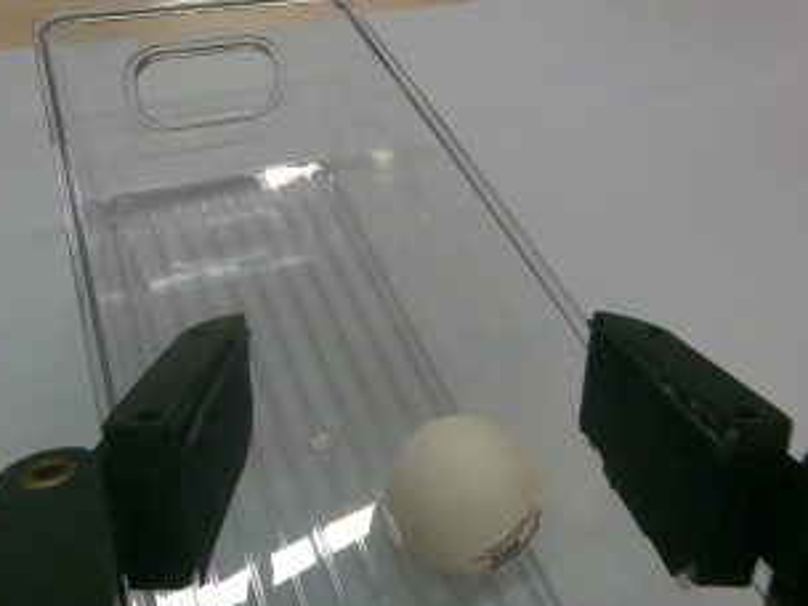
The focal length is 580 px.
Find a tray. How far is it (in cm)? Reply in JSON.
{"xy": [280, 198], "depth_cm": 24.1}
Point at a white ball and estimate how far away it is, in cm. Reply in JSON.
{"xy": [466, 498], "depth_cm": 13.7}
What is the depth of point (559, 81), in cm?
31.7
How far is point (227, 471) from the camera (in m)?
0.088
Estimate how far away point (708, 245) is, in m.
0.255
